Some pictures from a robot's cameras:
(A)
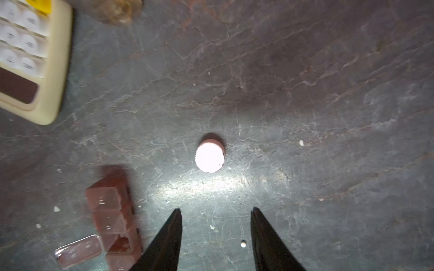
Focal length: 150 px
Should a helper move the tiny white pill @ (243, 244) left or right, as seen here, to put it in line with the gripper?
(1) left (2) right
1

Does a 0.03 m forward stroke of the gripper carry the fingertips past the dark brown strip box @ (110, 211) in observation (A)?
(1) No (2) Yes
1

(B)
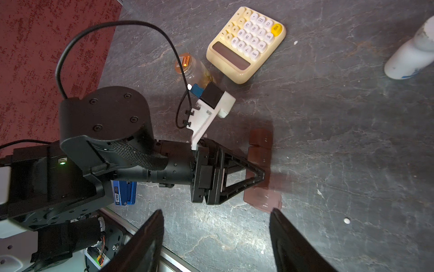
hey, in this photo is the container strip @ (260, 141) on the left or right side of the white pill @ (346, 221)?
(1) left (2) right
1

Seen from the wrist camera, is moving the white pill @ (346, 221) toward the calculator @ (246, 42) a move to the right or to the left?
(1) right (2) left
2

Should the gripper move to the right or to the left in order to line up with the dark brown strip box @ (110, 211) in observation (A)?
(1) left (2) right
1

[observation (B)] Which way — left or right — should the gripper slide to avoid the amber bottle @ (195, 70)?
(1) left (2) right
2

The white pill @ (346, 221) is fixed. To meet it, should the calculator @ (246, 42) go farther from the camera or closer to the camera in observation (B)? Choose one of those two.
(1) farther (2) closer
2

